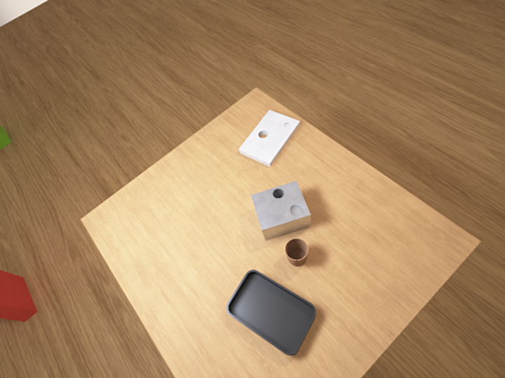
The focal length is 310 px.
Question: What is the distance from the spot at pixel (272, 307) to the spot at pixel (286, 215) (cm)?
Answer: 21.7 cm

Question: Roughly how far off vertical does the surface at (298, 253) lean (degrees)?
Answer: 90 degrees

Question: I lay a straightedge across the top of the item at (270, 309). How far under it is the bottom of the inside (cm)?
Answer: 2.3 cm

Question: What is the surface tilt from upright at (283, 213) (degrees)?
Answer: 90 degrees

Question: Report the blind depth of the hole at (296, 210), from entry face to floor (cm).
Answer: 0.9 cm

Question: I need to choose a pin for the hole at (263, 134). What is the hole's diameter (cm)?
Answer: 3.1 cm

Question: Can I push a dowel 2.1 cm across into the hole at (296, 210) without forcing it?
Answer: yes

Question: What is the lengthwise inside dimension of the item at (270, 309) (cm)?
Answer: 17.4 cm

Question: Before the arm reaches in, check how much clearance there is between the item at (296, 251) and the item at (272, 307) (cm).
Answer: 5.8 cm

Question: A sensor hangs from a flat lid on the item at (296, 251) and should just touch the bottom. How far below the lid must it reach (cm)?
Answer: 5.9 cm

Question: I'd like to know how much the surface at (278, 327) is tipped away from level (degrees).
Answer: 0 degrees

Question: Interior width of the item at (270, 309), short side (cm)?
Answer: 10.8 cm

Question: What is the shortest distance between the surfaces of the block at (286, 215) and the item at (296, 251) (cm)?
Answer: 3.8 cm

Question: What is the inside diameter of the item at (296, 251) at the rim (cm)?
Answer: 5.1 cm

